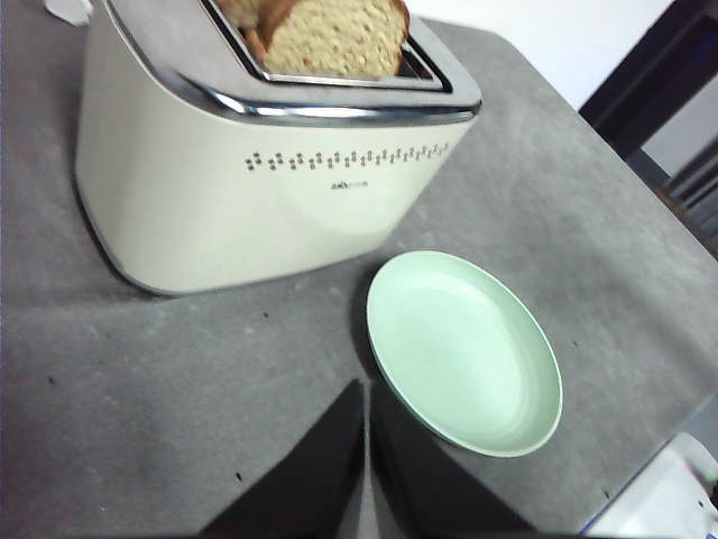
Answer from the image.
What's the camera's distance to pixel 603,76? Say it as you would aloud. One hundred fifty-nine centimetres.
Given pixel 56,200 and pixel 431,358, return the one farther from the camera. Pixel 431,358.
Identify whichever of pixel 10,520 and pixel 150,234 lies farther from the camera. Pixel 150,234.
does pixel 208,45 exceed 10 centimetres in distance from the camera Yes.
What's the distance to pixel 49,54 from the camera position? Say it as you would aloud. Forty-seven centimetres.
